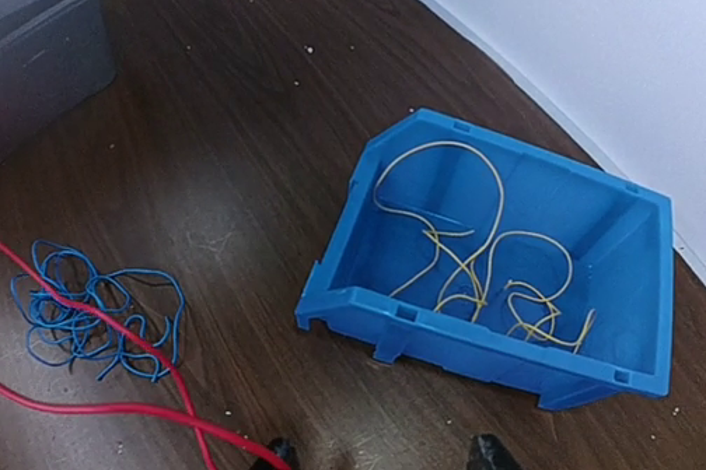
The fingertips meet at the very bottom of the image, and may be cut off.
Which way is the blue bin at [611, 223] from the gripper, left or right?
Right
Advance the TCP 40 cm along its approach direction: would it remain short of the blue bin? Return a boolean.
False
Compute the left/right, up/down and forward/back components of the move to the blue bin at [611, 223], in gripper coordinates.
18.2 cm right / 6.2 cm down / 24.8 cm forward
